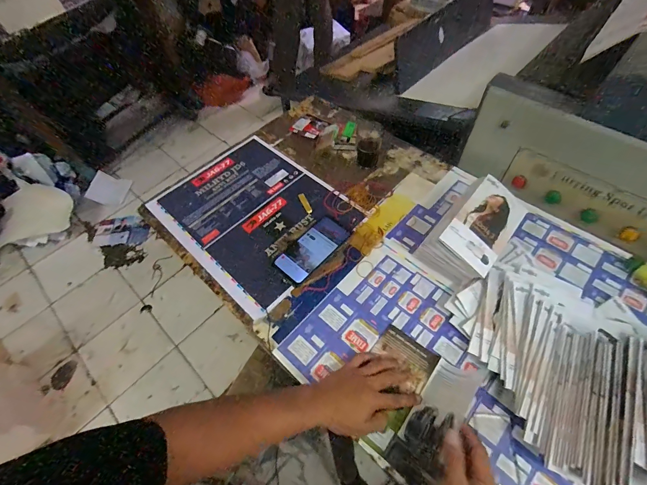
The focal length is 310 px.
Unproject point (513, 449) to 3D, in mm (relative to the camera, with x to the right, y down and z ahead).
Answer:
(274, 298, 451)

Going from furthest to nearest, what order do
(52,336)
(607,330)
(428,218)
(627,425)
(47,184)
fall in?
1. (47,184)
2. (52,336)
3. (428,218)
4. (607,330)
5. (627,425)

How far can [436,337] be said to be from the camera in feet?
1.795

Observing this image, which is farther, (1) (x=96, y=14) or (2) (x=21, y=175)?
(2) (x=21, y=175)

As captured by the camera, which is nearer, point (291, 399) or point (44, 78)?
point (291, 399)

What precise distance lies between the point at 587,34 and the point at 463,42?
21.75 inches

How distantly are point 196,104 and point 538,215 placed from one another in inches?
87.62

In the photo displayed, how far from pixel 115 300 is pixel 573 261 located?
172.5 centimetres

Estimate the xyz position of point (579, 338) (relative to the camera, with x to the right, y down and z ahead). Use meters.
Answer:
(0.374, 0.141, 0.457)

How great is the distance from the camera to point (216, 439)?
377 mm

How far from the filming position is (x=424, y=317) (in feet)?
1.862

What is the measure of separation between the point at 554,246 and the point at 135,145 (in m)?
2.224

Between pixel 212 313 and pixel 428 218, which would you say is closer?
pixel 428 218

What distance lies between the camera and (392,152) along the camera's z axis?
806 millimetres

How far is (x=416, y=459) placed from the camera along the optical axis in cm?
44.2

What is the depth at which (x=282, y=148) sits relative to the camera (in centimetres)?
82.8

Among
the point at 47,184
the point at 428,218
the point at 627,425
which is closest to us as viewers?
the point at 627,425

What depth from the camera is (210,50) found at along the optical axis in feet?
6.709

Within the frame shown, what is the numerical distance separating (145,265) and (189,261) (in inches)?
41.68

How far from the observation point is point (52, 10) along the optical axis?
130.0 centimetres

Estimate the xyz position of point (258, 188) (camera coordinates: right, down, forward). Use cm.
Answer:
(-15.9, -13.4, 76.9)

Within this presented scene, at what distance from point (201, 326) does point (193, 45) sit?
1.741 m

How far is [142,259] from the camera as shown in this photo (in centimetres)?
155.8
